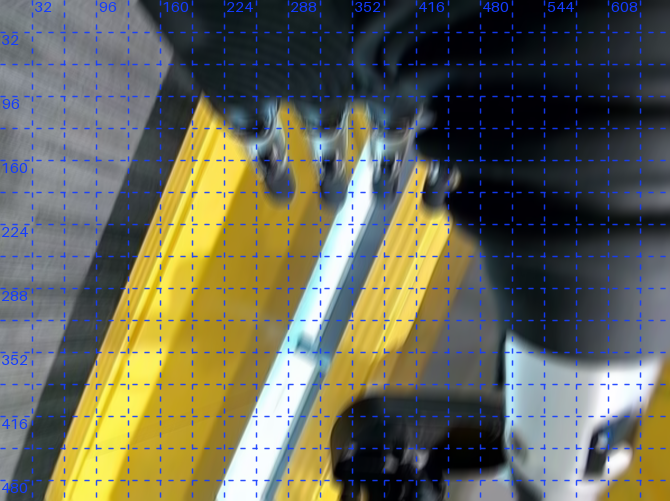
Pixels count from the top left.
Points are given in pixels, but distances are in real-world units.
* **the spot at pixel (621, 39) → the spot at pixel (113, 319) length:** 502mm
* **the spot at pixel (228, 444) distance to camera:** 658mm
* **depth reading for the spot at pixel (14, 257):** 417mm
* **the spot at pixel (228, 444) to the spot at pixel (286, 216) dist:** 446mm
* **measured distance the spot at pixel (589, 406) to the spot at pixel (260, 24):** 92mm
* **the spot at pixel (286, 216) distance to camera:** 618mm
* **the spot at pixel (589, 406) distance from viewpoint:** 57mm
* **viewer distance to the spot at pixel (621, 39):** 40mm
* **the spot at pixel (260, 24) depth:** 71mm
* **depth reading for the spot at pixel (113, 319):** 431mm
